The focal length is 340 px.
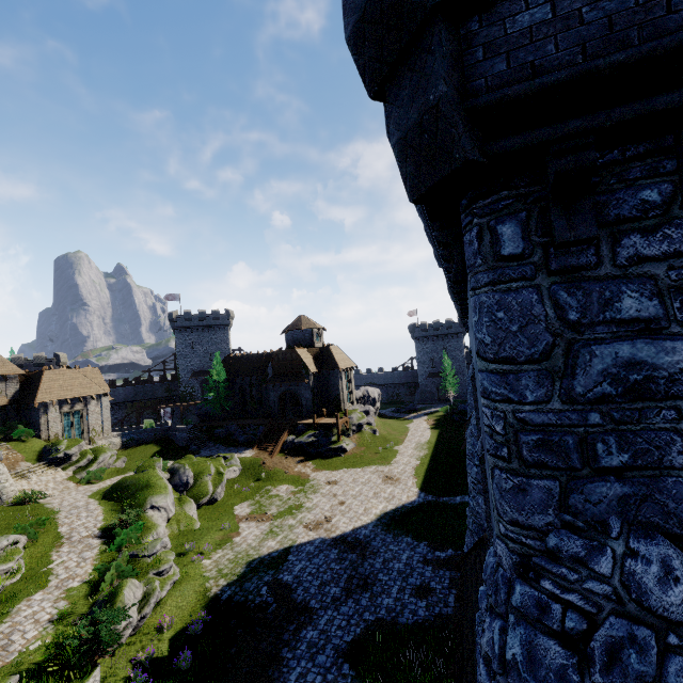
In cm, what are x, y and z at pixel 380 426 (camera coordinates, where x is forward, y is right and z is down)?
(4719, 538, 1172)

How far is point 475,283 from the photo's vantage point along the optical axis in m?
3.78

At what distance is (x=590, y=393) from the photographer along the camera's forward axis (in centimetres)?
320

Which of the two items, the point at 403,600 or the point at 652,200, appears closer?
the point at 652,200

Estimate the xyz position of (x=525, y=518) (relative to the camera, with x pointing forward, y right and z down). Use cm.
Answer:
(343, 185, 177)

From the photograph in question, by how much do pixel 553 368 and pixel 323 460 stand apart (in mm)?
36532

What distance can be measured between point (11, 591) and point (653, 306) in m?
25.4

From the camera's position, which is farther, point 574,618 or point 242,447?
point 242,447

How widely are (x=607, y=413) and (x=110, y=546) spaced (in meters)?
25.3

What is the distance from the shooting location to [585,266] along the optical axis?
321cm

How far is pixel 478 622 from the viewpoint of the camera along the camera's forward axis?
414 cm

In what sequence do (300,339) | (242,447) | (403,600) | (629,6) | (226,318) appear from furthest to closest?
1. (226,318)
2. (300,339)
3. (242,447)
4. (403,600)
5. (629,6)

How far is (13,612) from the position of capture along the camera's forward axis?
14.6 meters

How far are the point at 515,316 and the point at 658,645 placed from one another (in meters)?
2.88

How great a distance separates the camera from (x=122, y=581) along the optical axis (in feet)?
51.1

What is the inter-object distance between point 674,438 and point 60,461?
1627 inches

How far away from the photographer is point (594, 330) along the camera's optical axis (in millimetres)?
3189

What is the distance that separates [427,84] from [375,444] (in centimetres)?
4201

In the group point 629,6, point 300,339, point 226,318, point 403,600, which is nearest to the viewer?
point 629,6

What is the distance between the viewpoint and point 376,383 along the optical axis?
79938 mm

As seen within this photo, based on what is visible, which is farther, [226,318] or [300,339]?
[226,318]

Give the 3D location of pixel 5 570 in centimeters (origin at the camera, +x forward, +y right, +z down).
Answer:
(1664, -1635, 1115)

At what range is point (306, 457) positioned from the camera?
37.5 m
